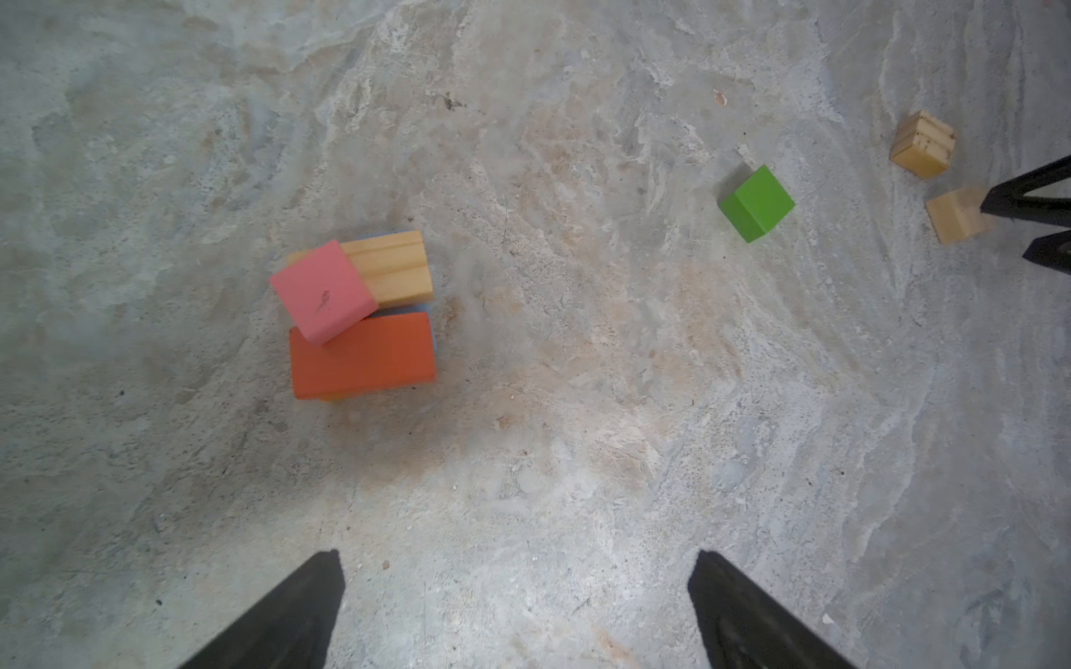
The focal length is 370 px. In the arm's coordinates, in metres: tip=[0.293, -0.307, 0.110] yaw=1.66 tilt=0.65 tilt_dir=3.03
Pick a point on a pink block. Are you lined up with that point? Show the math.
Pink block: pixel (321, 293)
Going straight down, the gripper lands at: (484, 495)
Offset right in the image ≈ -0.071 m
Offset up in the image ≈ 0.085 m
Image right, in the arm's axes = (cos(yaw), sin(yaw)) = (cos(1.66), sin(1.66)) = (-0.089, 0.996)
Image up, in the arm's axes = (-sin(yaw), cos(yaw)) = (-0.996, -0.089)
Move = offset right * image right + offset up * image up = -0.071 * (-0.089, 0.996) + 0.085 * (-0.996, -0.089) = (-0.078, -0.078) m
Target = tip + move = (0.293, -0.307) + (-0.078, -0.078) = (0.215, -0.385) m
Distance to move = sqrt((-0.078)^2 + (-0.078)^2) = 0.110 m
Lined up (within 0.02 m)? 0.110 >= 0.02, so no
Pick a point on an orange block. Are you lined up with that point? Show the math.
Orange block: pixel (371, 358)
Going straight down, the gripper lands at: (484, 495)
Offset right in the image ≈ -0.053 m
Offset up in the image ≈ 0.062 m
Image right, in the arm's axes = (cos(yaw), sin(yaw)) = (cos(1.66), sin(1.66)) = (-0.089, 0.996)
Image up, in the arm's axes = (-sin(yaw), cos(yaw)) = (-0.996, -0.089)
Move = offset right * image right + offset up * image up = -0.053 * (-0.089, 0.996) + 0.062 * (-0.996, -0.089) = (-0.057, -0.058) m
Target = tip + move = (0.293, -0.307) + (-0.057, -0.058) = (0.236, -0.365) m
Distance to move = sqrt((-0.057)^2 + (-0.058)^2) = 0.081 m
Lined up (within 0.02 m)? 0.081 >= 0.02, so no
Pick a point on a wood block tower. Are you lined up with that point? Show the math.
Wood block tower: pixel (358, 324)
Going straight down, the gripper lands at: (484, 495)
Offset right in the image ≈ -0.060 m
Offset up in the image ≈ 0.076 m
Image right, in the arm's axes = (cos(yaw), sin(yaw)) = (cos(1.66), sin(1.66)) = (-0.089, 0.996)
Image up, in the arm's axes = (-sin(yaw), cos(yaw)) = (-0.996, -0.089)
Move = offset right * image right + offset up * image up = -0.060 * (-0.089, 0.996) + 0.076 * (-0.996, -0.089) = (-0.070, -0.067) m
Target = tip + move = (0.293, -0.307) + (-0.070, -0.067) = (0.223, -0.374) m
Distance to move = sqrt((-0.070)^2 + (-0.067)^2) = 0.097 m
Lined up (within 0.02 m)? 0.097 >= 0.02, so no
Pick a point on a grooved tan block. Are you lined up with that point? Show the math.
Grooved tan block: pixel (399, 263)
Going straight down, the gripper lands at: (484, 495)
Offset right in the image ≈ -0.043 m
Offset up in the image ≈ 0.103 m
Image right, in the arm's axes = (cos(yaw), sin(yaw)) = (cos(1.66), sin(1.66)) = (-0.089, 0.996)
Image up, in the arm's axes = (-sin(yaw), cos(yaw)) = (-0.996, -0.089)
Move = offset right * image right + offset up * image up = -0.043 * (-0.089, 0.996) + 0.103 * (-0.996, -0.089) = (-0.099, -0.052) m
Target = tip + move = (0.293, -0.307) + (-0.099, -0.052) = (0.194, -0.359) m
Distance to move = sqrt((-0.099)^2 + (-0.052)^2) = 0.112 m
Lined up (within 0.02 m)? 0.112 >= 0.02, so no
